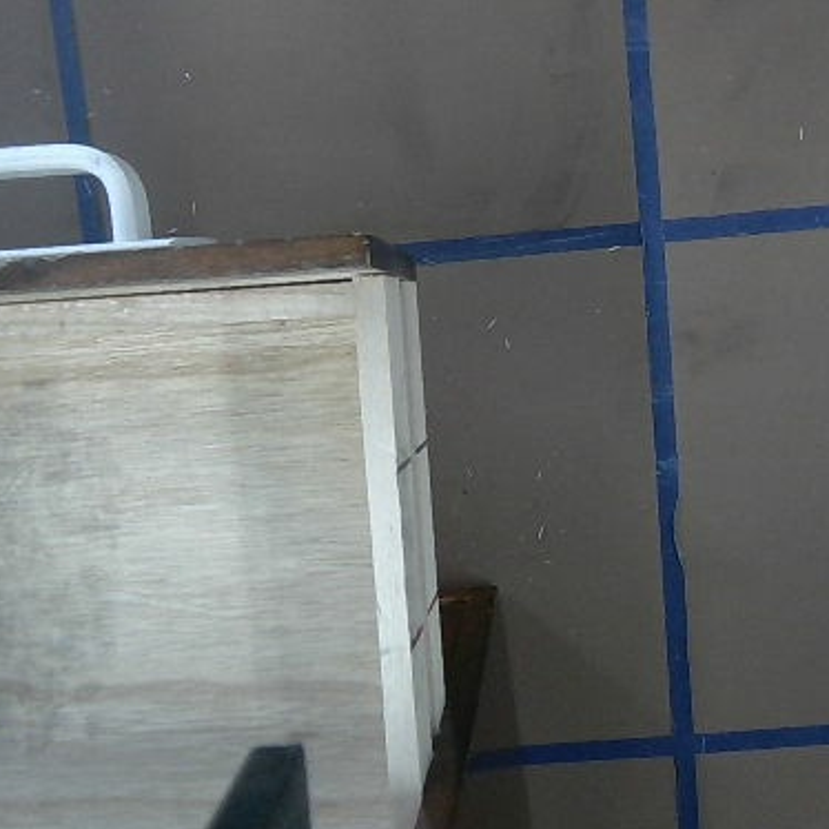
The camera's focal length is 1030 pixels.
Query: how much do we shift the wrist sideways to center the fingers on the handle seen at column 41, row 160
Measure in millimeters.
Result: left by 158 millimeters
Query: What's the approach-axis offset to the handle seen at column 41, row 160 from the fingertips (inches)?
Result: about 5.9 inches
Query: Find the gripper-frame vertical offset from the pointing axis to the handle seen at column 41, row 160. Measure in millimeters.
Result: up by 110 millimeters
